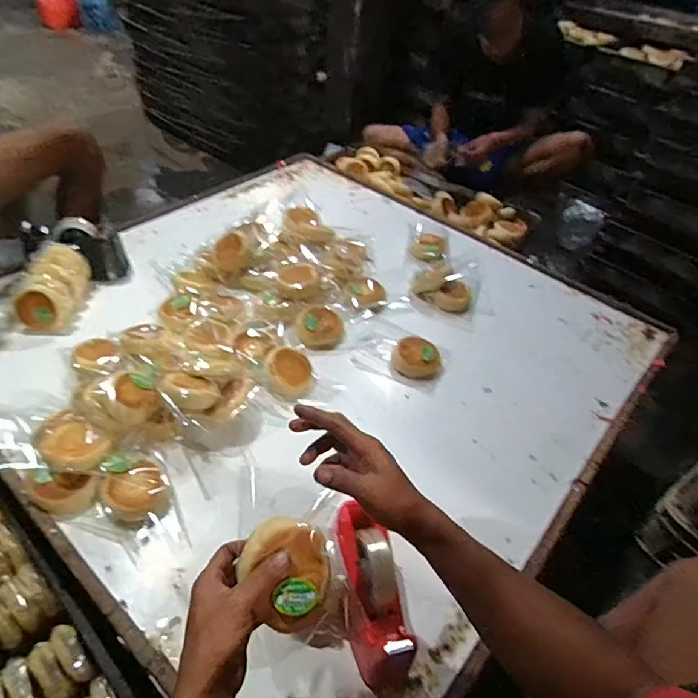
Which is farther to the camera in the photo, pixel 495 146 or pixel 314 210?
pixel 495 146

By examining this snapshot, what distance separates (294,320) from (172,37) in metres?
1.754

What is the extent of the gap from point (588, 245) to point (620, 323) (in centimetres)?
74.5

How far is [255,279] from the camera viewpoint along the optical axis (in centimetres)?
105.8

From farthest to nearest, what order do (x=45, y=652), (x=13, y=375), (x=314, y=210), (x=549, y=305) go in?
(x=314, y=210), (x=549, y=305), (x=13, y=375), (x=45, y=652)

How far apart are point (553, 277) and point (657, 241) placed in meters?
0.572

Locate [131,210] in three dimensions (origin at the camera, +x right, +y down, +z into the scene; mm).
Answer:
(-974, -617, 2144)

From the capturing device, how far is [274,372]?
0.850 meters

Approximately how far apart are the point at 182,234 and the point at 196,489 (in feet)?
2.509

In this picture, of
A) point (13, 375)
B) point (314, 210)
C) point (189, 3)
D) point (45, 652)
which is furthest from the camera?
point (189, 3)

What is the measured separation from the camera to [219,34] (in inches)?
77.03

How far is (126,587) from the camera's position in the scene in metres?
0.594

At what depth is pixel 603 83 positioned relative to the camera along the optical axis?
1915 millimetres

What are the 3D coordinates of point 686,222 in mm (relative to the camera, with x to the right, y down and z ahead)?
(976, -361, 1426)

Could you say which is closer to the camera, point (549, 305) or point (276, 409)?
point (276, 409)

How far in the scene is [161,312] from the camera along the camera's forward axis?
0.967 metres

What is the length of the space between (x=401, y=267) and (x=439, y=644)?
0.871 metres

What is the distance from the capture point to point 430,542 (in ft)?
1.435

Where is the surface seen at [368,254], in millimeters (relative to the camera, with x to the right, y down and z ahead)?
(49, -233, 1209)

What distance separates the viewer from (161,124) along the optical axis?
2352 mm

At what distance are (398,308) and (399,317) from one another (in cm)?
3.0

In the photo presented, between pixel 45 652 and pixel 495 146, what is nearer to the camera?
pixel 45 652

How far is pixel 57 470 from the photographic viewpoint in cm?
65.7
